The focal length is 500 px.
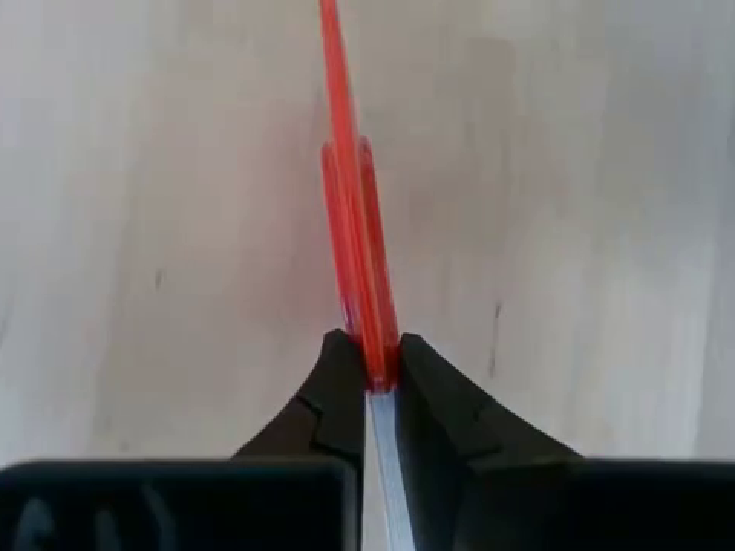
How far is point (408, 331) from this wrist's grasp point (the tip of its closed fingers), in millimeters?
47

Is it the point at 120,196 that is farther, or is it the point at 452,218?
the point at 452,218

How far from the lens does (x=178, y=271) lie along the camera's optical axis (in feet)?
0.467

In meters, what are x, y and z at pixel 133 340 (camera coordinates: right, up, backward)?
(-0.067, -0.019, -0.139)

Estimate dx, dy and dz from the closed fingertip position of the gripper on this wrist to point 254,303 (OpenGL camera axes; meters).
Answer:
(-0.037, 0.010, -0.037)

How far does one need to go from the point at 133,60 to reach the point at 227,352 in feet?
0.299

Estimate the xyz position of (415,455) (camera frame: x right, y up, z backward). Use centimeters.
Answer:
(0.8, -2.9, -8.2)

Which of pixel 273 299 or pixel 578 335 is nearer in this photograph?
pixel 273 299

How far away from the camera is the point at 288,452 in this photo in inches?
2.31

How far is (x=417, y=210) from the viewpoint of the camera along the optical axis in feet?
0.520

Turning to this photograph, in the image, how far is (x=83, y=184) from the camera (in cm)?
13.8

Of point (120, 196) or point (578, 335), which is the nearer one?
point (120, 196)

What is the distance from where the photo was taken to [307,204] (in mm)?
151

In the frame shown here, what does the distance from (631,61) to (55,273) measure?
198mm

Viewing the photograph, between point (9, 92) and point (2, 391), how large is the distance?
85mm

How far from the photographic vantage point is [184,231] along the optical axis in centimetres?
14.3

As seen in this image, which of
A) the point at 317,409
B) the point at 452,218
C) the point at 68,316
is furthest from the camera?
the point at 452,218

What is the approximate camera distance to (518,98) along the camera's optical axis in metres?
0.168

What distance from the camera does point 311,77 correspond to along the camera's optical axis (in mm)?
153

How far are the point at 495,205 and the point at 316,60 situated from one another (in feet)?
0.240

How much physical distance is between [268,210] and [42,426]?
88mm

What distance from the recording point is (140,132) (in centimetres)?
14.2

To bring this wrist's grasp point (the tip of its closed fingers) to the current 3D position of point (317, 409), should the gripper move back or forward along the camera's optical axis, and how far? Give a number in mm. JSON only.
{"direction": "back", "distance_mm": 39}

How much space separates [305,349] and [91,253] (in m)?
0.068

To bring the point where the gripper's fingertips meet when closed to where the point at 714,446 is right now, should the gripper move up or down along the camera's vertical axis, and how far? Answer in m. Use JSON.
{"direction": "down", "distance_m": 0.040}

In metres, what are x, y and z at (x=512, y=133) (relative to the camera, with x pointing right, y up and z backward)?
(0.047, 0.047, -0.167)

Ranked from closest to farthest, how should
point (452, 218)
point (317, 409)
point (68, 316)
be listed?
point (317, 409), point (68, 316), point (452, 218)
